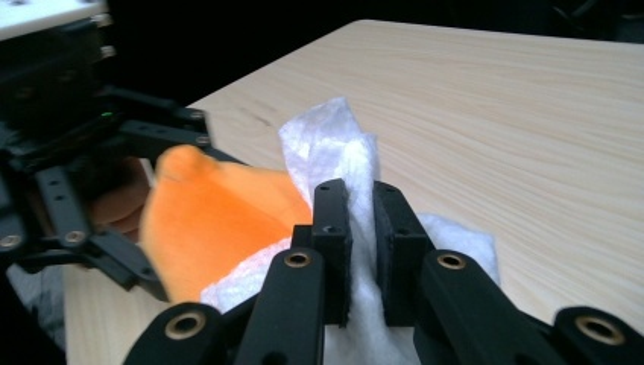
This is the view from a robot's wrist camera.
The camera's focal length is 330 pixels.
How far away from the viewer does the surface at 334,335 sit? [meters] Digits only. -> 0.08
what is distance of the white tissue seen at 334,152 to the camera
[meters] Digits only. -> 0.12
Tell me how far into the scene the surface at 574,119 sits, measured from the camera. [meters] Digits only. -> 0.29
